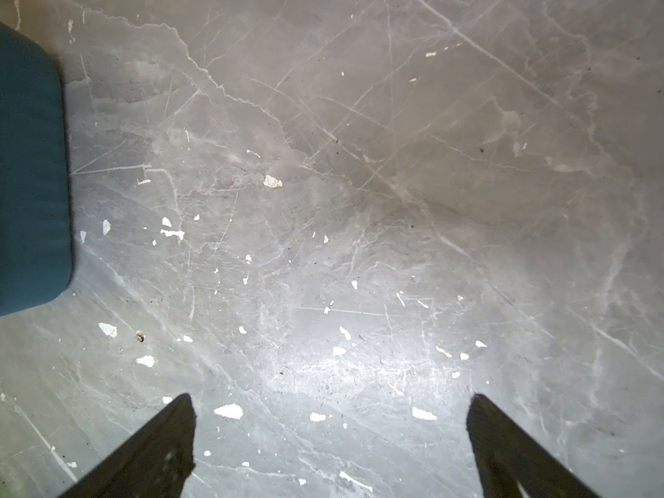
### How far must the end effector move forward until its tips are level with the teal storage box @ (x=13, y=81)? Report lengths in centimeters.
around 18.7 centimeters

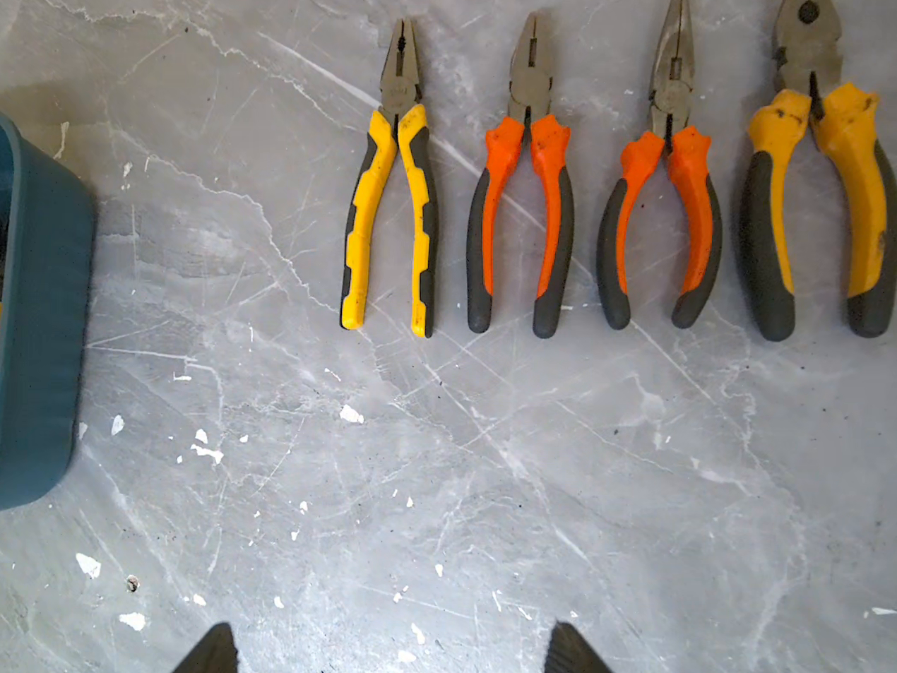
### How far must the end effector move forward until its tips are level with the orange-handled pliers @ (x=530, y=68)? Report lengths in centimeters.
around 24.2 centimeters

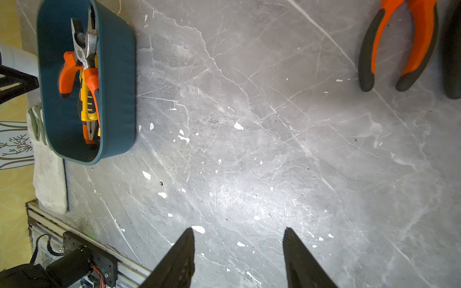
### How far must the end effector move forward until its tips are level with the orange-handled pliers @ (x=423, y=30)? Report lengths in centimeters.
around 11.5 centimeters

